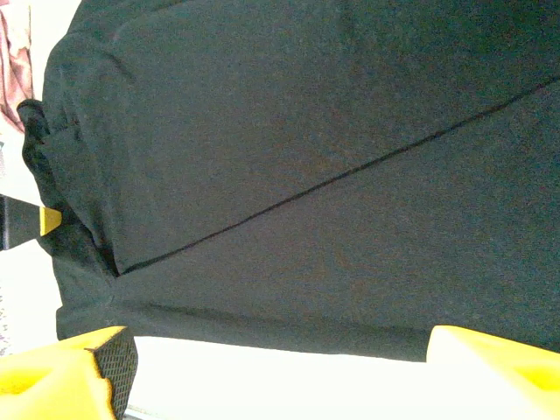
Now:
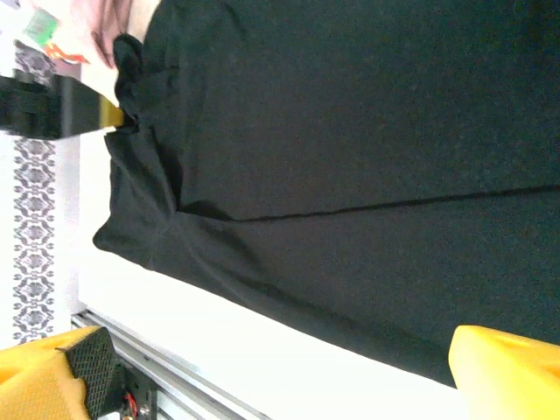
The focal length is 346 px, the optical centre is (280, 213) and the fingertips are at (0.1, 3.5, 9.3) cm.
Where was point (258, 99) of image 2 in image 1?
[160, 132]
